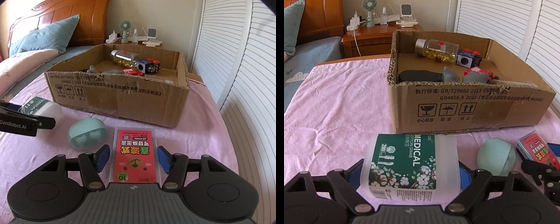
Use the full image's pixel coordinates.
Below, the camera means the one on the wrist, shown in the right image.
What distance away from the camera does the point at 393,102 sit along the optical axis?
0.158 m

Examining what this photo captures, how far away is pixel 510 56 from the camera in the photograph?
295 millimetres

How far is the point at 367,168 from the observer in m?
0.113

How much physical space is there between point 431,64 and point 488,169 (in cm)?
23.8

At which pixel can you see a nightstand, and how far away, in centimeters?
(369, 37), 73.5 centimeters

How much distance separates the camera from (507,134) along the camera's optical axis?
8.32 inches

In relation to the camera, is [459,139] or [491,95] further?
[459,139]

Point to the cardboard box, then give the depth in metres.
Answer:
(471, 111), 0.181 metres

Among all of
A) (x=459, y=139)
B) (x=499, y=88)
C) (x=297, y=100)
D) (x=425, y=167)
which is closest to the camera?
(x=425, y=167)

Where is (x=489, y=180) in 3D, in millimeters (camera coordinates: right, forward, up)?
(41, 81, -39)

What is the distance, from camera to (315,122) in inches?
7.75

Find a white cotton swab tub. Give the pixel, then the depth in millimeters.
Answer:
(412, 164), 119 millimeters

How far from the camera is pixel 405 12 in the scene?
33.18 inches

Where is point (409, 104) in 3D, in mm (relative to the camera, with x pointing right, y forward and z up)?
(-12, 160, 8)

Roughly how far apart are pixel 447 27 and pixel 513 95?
3.927ft

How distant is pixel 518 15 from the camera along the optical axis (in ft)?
1.680

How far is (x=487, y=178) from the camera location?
0.272 feet

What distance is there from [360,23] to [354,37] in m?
0.205

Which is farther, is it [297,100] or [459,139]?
[297,100]

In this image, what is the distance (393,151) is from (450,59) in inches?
10.11
